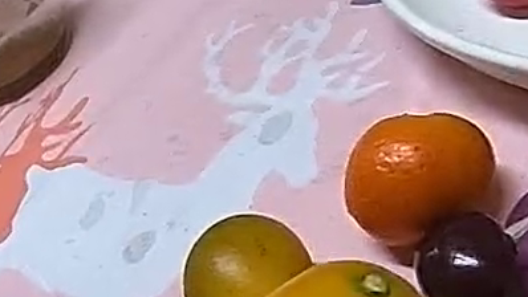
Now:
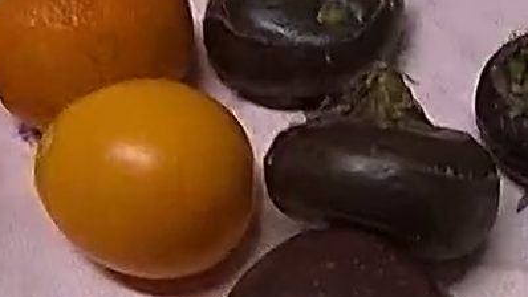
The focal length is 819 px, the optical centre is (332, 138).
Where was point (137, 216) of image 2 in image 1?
out of view
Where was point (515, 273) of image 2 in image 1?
out of view
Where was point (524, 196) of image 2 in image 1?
out of view
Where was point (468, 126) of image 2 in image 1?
out of view
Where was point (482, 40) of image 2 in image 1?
out of view
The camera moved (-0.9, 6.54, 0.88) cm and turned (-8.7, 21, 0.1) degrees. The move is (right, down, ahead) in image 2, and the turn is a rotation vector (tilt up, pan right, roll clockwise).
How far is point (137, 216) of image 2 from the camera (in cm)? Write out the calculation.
Same point in image 1: out of view, so can't triangulate
Depth by eye ≈ 12.7 cm
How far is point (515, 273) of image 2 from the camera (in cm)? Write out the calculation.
Same point in image 1: out of view, so can't triangulate
Depth by eye ≈ 13.8 cm
